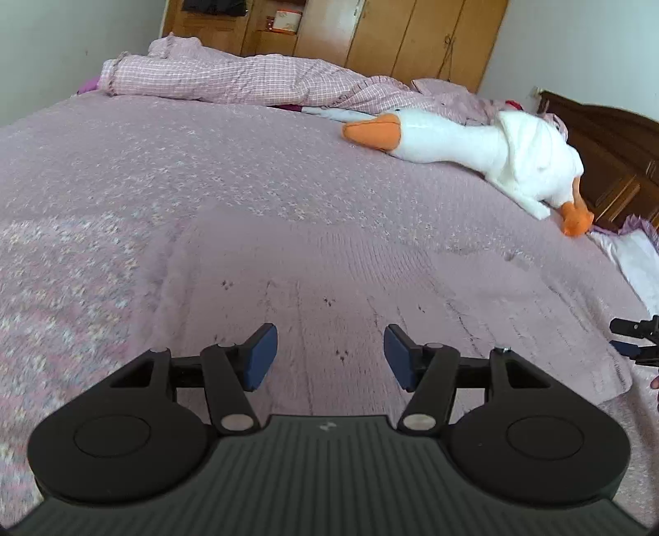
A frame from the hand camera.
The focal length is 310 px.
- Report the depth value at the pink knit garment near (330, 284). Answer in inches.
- 10.4 in
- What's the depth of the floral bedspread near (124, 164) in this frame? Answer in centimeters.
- 32.5 cm
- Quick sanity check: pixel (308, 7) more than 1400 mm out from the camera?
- yes
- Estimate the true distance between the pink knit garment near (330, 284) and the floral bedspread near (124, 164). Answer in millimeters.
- 313 mm
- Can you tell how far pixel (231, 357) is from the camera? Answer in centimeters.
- 9.6 cm
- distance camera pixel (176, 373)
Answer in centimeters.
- 8.7 cm
